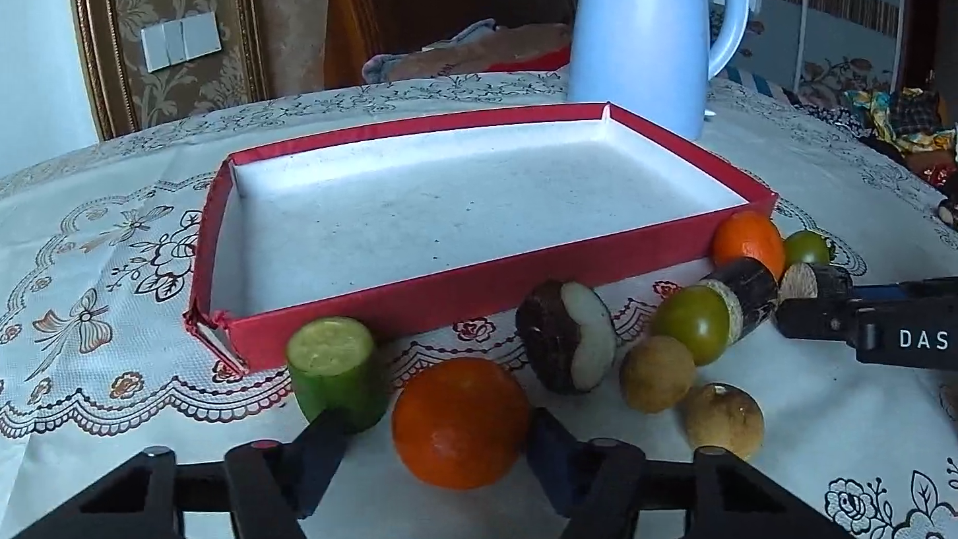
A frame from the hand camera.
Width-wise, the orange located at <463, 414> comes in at 3.8 cm.
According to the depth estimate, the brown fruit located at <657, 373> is 16.3 cm from the camera.
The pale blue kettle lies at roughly 38.9 cm from the camera.
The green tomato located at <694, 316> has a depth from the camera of 17.6 cm.
